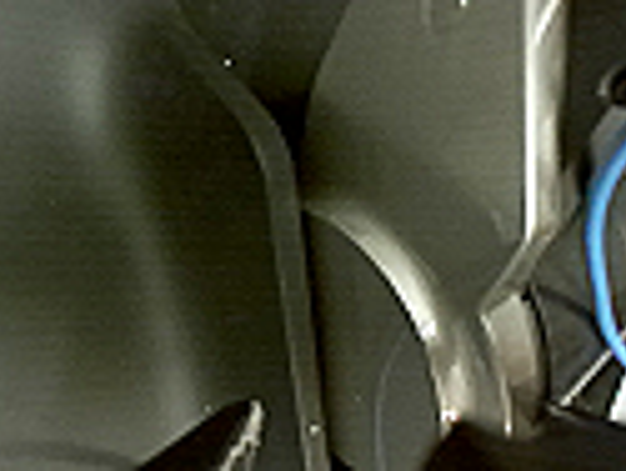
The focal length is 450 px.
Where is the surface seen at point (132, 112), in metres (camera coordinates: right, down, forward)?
(-0.055, -0.038, 0.138)

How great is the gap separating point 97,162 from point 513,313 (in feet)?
0.415

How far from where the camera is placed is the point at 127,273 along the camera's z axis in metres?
0.145

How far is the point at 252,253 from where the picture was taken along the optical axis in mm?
137

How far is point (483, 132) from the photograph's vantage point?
0.099 metres

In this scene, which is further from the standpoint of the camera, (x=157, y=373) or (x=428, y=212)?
(x=157, y=373)

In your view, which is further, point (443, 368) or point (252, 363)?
point (252, 363)

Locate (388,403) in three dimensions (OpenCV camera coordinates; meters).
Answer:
(0.023, 0.052, 0.137)

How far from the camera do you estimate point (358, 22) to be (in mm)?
116

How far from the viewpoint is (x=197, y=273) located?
14.7cm

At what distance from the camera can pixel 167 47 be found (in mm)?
137

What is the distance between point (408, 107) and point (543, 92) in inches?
1.17

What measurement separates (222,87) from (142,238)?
0.054m

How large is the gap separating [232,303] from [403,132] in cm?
7.6

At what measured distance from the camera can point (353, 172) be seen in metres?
0.128

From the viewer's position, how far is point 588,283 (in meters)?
0.130

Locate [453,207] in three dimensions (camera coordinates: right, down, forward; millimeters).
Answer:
(34, -7, 108)

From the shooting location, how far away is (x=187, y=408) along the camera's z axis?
163 mm

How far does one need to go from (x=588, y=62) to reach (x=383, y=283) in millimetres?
68

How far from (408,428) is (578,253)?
0.070 m
